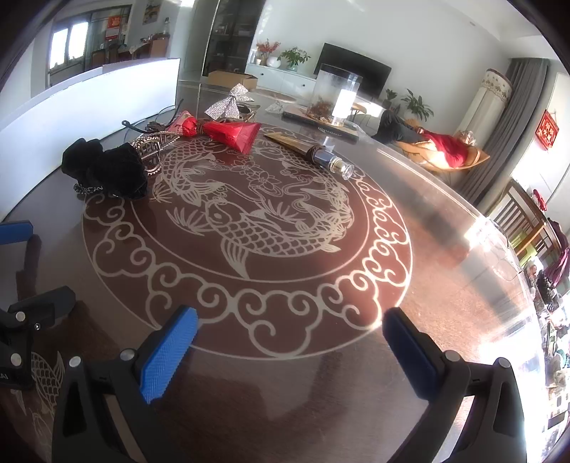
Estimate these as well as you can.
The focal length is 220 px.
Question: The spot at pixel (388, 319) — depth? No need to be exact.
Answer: 10 cm

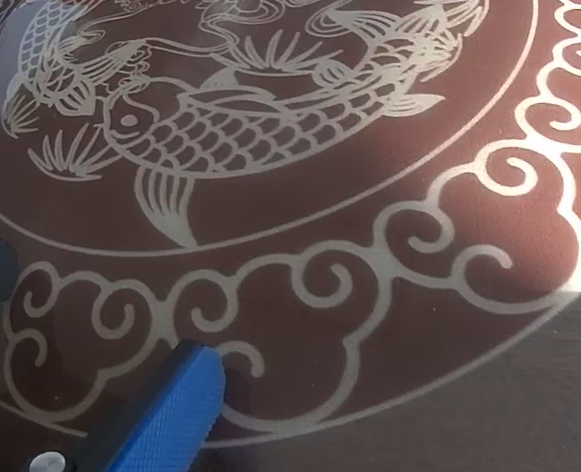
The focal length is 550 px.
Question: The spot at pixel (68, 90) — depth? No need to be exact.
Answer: 20 cm

